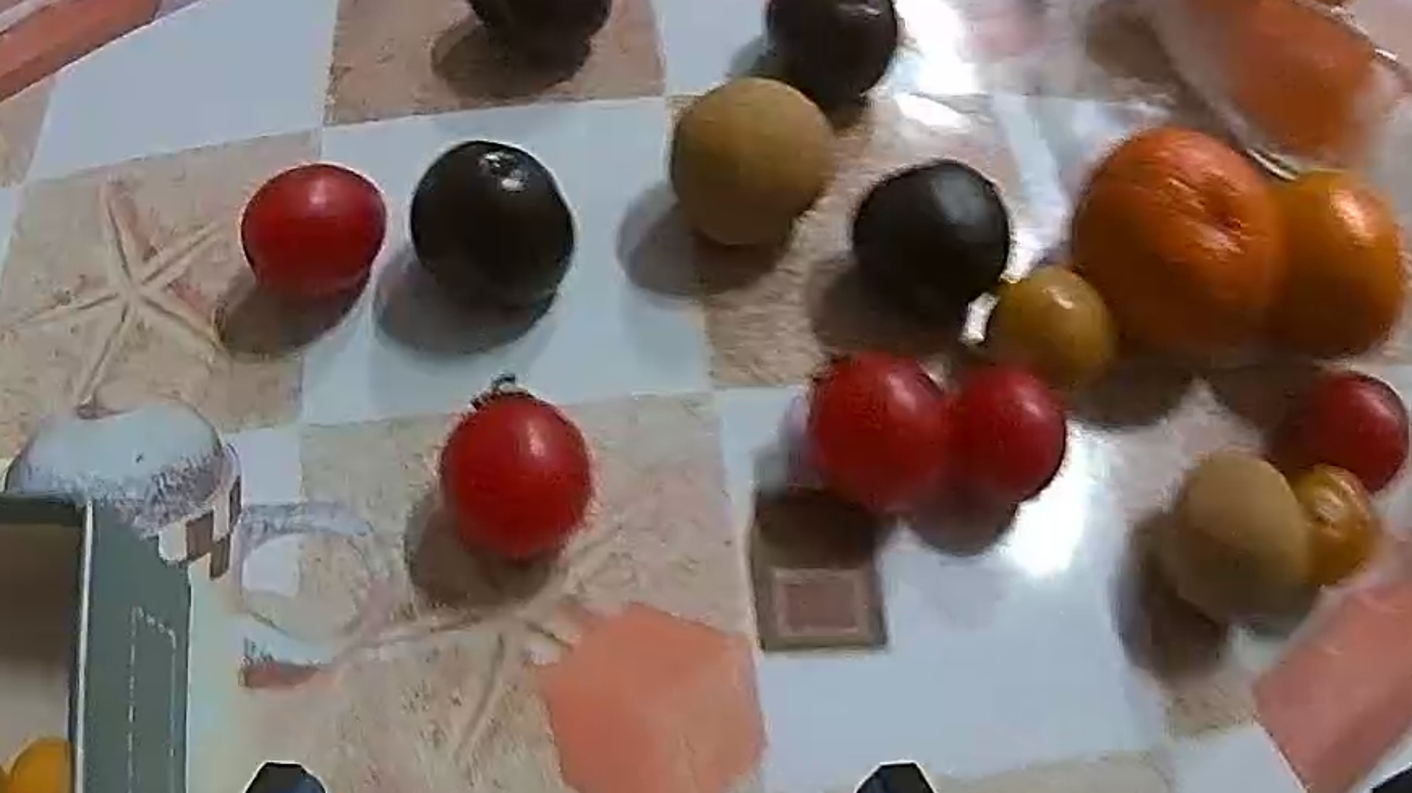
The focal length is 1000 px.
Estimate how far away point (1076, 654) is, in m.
0.140
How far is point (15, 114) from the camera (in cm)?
18.3
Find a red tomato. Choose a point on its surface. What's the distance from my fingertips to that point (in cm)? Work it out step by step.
Where the fingertips would meet: at (588, 782), depth ~ 13.1 cm
Red tomato: at (512, 471), depth ~ 13.3 cm
Forward = object depth - fingertip depth = 13.3 - 13.1 = 0.2 cm
Right of the fingertips ~ -1.0 cm
Down from the fingertips ~ -4.1 cm
Total distance = sqrt(forward**2 + right**2 + down**2) = sqrt(0.2**2 + (-1.0)**2 + (-4.1)**2) = 4.2 cm
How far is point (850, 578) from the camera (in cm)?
14.5
